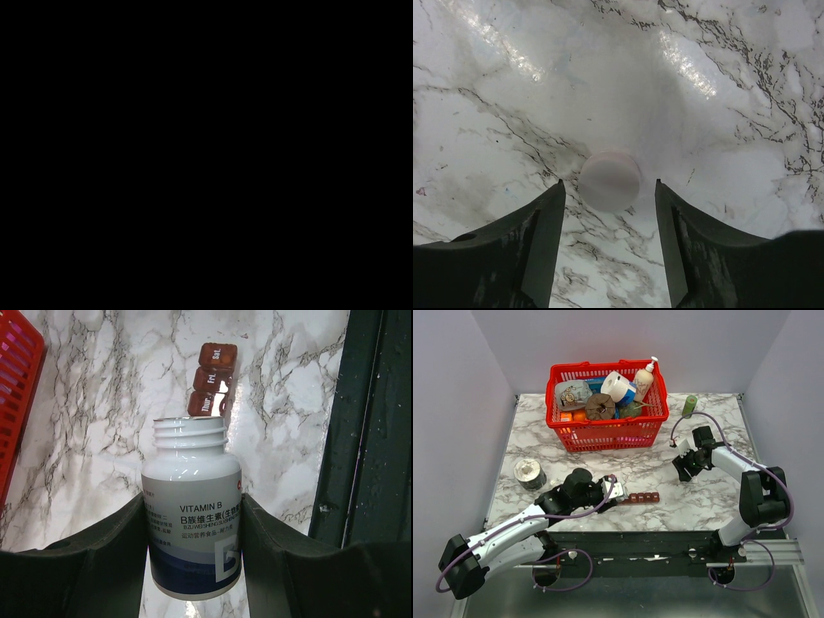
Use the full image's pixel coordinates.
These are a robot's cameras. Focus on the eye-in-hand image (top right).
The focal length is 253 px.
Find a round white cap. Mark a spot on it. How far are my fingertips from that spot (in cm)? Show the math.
Where the fingertips would meet: pixel (610, 188), depth ≈ 14.9 cm
Round white cap: pixel (610, 181), depth ≈ 16.1 cm
Forward = object depth - fingertip depth = 16.1 - 14.9 = 1.2 cm
Right of the fingertips ≈ 0.0 cm
Down from the fingertips ≈ -0.3 cm
Straight-line distance = sqrt(forward^2 + right^2 + down^2) = sqrt(1.2^2 + 0.0^2 + (-0.3)^2) = 1.2 cm
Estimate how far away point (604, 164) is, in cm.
15.7
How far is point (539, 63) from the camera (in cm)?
14.0
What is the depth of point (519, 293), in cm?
7.9
